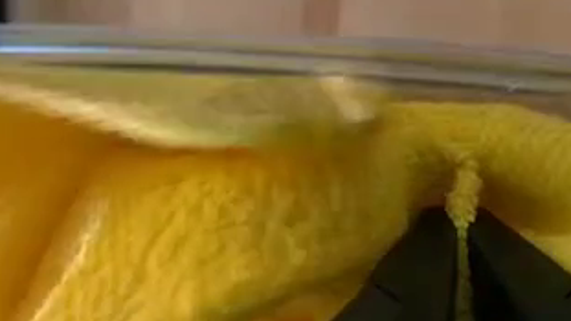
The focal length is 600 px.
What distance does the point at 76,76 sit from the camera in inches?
3.94

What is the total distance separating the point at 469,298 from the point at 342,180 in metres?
0.031

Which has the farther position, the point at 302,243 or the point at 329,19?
the point at 329,19

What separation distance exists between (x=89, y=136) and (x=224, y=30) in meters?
0.067

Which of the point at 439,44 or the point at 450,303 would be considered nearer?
the point at 450,303

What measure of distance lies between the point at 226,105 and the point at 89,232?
0.105ft

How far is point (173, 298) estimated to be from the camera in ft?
0.322

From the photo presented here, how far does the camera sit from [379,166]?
0.107 metres

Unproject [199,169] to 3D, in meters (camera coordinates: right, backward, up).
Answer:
(-0.014, -0.106, -0.001)

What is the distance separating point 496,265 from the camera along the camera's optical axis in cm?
7.6

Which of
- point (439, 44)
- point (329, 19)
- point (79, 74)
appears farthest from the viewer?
point (329, 19)

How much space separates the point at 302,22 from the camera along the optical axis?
16.1 centimetres

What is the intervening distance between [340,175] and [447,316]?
4.2 centimetres

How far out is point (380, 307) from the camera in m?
0.068

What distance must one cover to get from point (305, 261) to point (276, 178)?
0.015 m

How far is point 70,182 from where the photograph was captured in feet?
0.372

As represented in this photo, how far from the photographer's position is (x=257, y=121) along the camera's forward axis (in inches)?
4.05

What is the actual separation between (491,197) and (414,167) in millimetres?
16

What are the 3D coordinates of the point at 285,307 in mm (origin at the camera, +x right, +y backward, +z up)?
(0, -101, -24)

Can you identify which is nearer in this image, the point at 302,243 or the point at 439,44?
the point at 302,243

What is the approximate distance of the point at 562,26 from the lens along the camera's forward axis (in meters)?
0.141

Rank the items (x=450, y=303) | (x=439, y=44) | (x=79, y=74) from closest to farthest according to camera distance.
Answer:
(x=450, y=303) < (x=79, y=74) < (x=439, y=44)

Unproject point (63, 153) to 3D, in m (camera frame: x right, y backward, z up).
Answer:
(-0.037, -0.112, 0.001)
